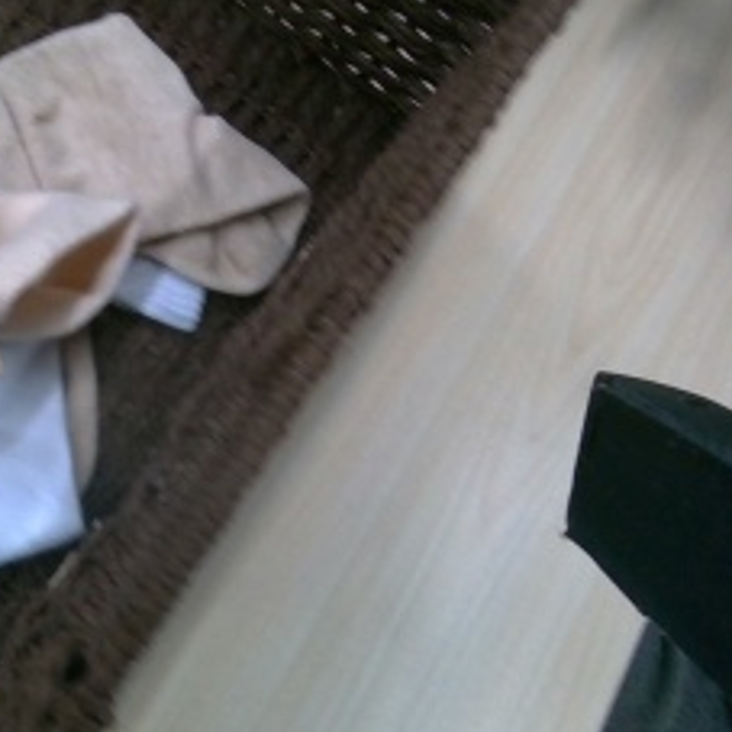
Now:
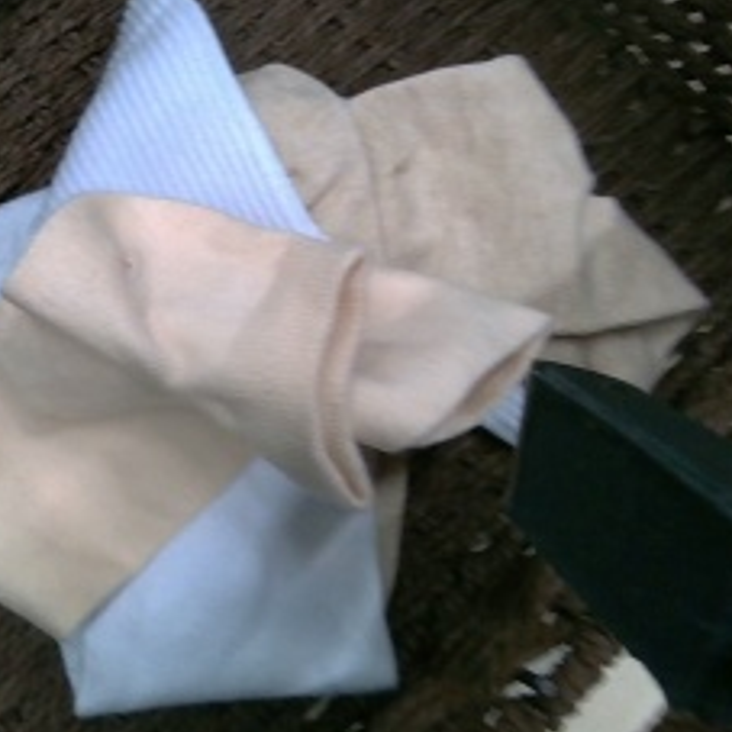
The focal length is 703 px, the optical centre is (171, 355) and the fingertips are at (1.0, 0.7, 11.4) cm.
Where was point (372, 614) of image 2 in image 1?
[63, 479]
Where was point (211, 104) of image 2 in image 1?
out of view
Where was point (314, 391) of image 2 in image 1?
out of view
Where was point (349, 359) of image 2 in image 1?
out of view
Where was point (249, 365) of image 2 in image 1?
out of view
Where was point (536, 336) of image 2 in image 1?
[128, 218]
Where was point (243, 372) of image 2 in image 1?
out of view
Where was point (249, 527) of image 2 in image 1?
out of view
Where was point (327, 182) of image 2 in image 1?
out of view
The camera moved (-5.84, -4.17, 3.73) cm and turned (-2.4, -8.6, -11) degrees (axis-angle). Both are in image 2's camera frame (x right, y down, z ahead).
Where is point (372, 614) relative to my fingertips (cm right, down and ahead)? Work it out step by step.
Same point in image 1: (63, 479)
Lens distortion: small
Corrected for the turn = (63, 479) rotated by (2.4, 8.6, 11) degrees = (151, 435)
Shift in x = 151 − 372 = -221 px
Pixels from centre = 151 − 171 = -20 px
Depth = (focal length × move right − pixels from centre × move ahead) / shift = (703 × (-5.84) − (-20) × 3.73) / (-221) = (-4105.52 − (-74.6)) / (-221) = -4030.92 / (-221) = 18.2 cm
Right of the camera = (x − centre x) × depth / focal length = (372 − 171) × 18.2 / 703 = 5.2 cm
Down from the camera = (y − centre y) × depth / focal length = (614 − 355) × 18.2 / 703 = 6.7 cm
Offset = (right, down, depth) − fingertips = (5.2, 6.7, 18.2) − (1.0, 0.7, 11.4) = (4.2, 6.0, 6.8) cm
Is that point where the fingertips would close? no
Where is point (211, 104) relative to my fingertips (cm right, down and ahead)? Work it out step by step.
Same point in image 1: out of view, so can't triangulate
Estimated depth ≈ 19.0 cm
Right of the camera = (x − centre x) × depth / focal length = (211 − 171) × 19.0 / 703 = 1.1 cm
Down from the camera = (y − centre y) × depth / focal length = (104 − 355) × 19.0 / 703 = -6.8 cm
Offset = (right, down, depth) − fingertips = (1.1, -6.8, 19.0) − (1.0, 0.7, 11.4) = (0.1, -7.5, 7.6) cm
Is that point where the fingertips would close? no
